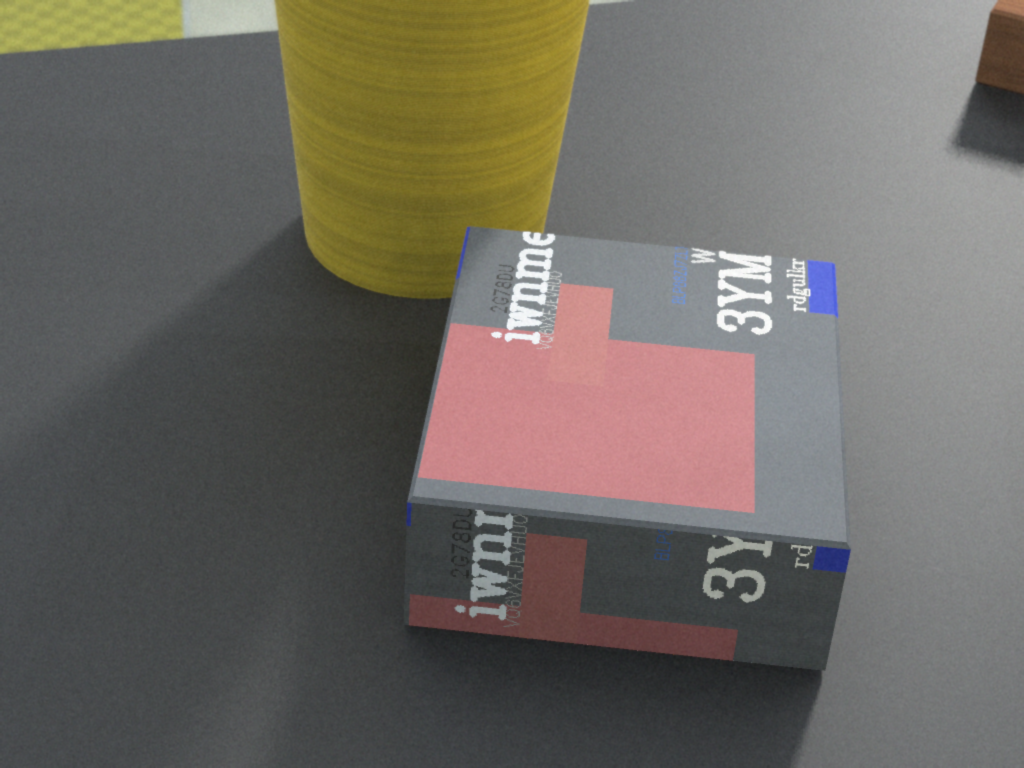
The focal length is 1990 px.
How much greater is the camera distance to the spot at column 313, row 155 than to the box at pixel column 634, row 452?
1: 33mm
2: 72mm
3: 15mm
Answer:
2
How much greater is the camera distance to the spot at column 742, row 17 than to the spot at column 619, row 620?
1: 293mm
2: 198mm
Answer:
2
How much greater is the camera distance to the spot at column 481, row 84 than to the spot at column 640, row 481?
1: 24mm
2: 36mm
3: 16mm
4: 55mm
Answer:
4
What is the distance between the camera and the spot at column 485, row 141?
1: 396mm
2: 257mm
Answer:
1
